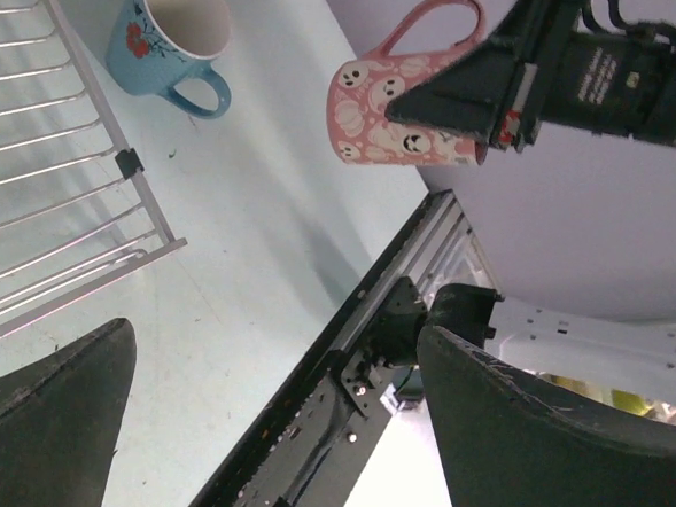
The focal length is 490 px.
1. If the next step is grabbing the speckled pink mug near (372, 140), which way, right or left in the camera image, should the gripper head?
right
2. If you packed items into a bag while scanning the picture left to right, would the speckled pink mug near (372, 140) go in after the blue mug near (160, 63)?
yes
